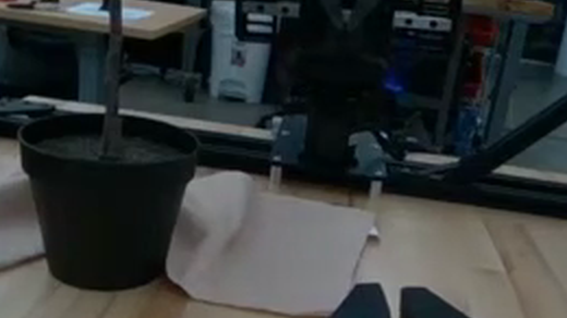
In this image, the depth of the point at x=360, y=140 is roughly seventy-nine centimetres.
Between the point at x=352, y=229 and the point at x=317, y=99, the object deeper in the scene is the point at x=317, y=99.
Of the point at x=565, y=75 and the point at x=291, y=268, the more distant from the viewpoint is the point at x=565, y=75.
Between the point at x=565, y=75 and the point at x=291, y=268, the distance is five hundred twenty-eight centimetres.
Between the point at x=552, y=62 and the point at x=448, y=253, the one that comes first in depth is the point at x=448, y=253.
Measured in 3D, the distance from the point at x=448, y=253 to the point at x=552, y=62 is five hundred eighteen centimetres.
